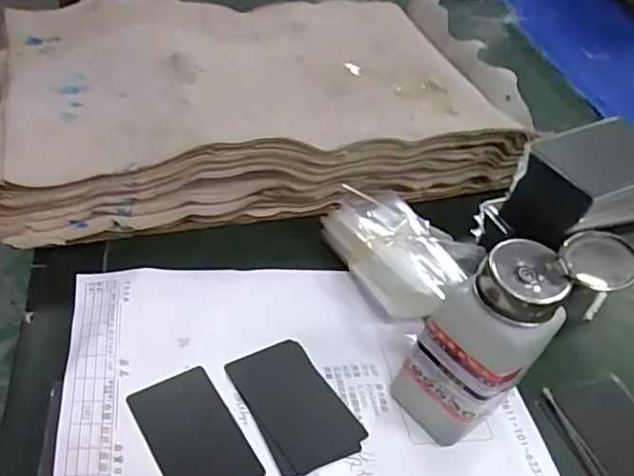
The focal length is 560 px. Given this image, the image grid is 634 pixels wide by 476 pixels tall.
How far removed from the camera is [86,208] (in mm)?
403

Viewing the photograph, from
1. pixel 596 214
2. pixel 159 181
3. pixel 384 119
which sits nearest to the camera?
pixel 596 214

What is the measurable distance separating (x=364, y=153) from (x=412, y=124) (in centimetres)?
5.3

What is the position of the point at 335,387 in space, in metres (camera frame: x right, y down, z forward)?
(0.012, 0.100, 0.369)

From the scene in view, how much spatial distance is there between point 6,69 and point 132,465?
14.31 inches

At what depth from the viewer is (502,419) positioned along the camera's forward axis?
1.218 ft

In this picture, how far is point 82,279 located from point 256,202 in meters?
0.15

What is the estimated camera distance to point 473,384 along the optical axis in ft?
1.01

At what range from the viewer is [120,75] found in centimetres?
48.1

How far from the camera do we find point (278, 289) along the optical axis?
41.9 cm

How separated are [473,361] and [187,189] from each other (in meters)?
0.24

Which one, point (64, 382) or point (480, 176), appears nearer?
point (64, 382)

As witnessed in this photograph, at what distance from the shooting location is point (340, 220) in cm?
44.2

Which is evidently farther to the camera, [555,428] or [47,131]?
[47,131]

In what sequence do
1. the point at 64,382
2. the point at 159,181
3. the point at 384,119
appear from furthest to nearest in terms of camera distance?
the point at 384,119 → the point at 159,181 → the point at 64,382

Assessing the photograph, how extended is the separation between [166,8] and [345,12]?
18.7 centimetres

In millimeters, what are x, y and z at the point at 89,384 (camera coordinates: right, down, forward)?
(-143, 92, 331)

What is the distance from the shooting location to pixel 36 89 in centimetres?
45.3

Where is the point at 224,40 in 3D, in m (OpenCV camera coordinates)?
(-0.089, -0.183, 0.545)

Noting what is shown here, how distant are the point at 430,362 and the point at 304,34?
1.309 feet

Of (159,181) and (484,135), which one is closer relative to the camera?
(159,181)

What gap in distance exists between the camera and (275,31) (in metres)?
0.59

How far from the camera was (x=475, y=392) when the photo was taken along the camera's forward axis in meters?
0.31
